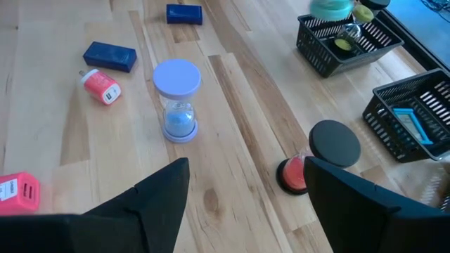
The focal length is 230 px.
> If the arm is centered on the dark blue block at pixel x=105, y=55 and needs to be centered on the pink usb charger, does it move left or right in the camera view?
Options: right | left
left
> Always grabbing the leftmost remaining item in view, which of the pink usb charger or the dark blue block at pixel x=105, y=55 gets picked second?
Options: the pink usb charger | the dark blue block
the dark blue block
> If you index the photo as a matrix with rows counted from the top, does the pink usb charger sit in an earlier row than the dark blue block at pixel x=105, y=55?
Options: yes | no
no
